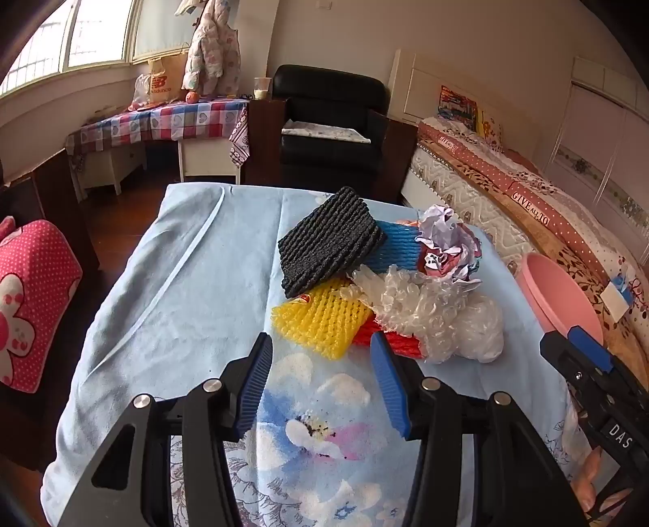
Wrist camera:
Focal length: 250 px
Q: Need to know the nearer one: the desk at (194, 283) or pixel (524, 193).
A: The desk at (194, 283).
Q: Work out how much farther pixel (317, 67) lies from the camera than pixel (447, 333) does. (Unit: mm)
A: 1204mm.
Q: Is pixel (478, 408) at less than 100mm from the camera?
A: Yes.
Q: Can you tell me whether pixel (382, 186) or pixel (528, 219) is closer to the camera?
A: Pixel (528, 219).
